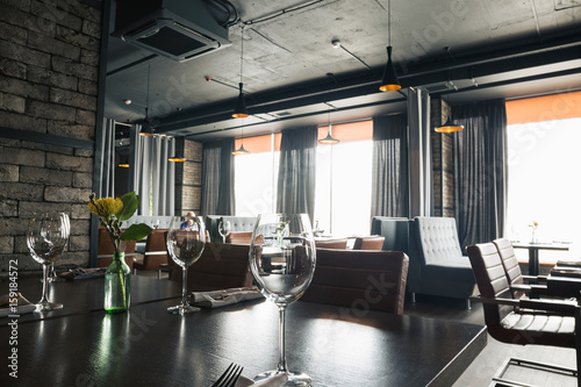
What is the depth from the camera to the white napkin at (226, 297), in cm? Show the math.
Edges: (190, 302), (263, 295)
True size across the view ≈ 18.7 cm
Size in the image = sqrt((263 - 190)^2 + (302 - 295)^2) = 73 px
Focal length ≈ 400 px
Depth = focal length * true size / size in the image = 400 * 18.7 / 73 = 102.5 cm
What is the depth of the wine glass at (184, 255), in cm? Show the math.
Edges: (186, 215), (186, 313)
True size across the view ≈ 23.6 cm
Size in the image = 313 - 215 = 98 px
Depth = focal length * true size / size in the image = 400 * 23.6 / 98 = 96.3 cm
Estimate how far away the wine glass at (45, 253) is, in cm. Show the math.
Edges: (47, 213), (47, 310)
True size across the view ≈ 23.9 cm
Size in the image = 310 - 213 = 97 px
Depth = focal length * true size / size in the image = 400 * 23.9 / 97 = 98.6 cm
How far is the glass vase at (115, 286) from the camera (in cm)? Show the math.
Edges: (114, 253), (114, 312)
True size across the view ≈ 13.4 cm
Size in the image = 312 - 253 = 59 px
Depth = focal length * true size / size in the image = 400 * 13.4 / 59 = 90.8 cm
